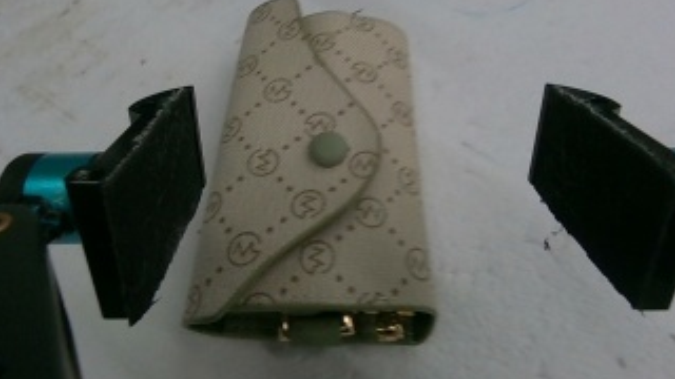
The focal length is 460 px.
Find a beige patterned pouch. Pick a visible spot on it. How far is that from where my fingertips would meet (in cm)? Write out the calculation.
Where the fingertips would meet: at (366, 165), depth ≈ 11.2 cm
Beige patterned pouch: at (313, 270), depth ≈ 11.0 cm
Forward = object depth - fingertip depth = 11.0 - 11.2 = -0.2 cm
Right of the fingertips ≈ -1.3 cm
Down from the fingertips ≈ 2.5 cm
Distance = √(forward² + right² + down²) = √((-0.2)² + (-1.3)² + 2.5²) = 2.8 cm
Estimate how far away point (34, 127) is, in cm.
15.8
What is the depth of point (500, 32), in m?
0.198
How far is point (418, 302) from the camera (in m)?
0.112
